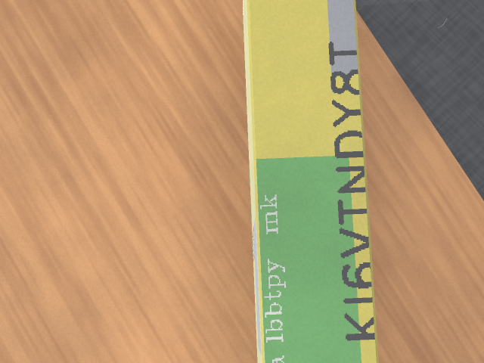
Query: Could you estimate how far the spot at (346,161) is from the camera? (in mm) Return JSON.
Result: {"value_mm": 240}
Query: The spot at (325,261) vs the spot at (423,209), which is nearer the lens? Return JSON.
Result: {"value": "spot at (325,261)"}
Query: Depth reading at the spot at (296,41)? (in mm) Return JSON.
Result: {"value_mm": 246}
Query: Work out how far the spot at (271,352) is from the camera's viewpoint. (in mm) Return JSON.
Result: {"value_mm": 232}
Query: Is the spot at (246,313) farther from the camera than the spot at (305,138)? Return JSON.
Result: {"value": true}
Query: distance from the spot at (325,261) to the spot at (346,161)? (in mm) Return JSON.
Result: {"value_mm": 31}
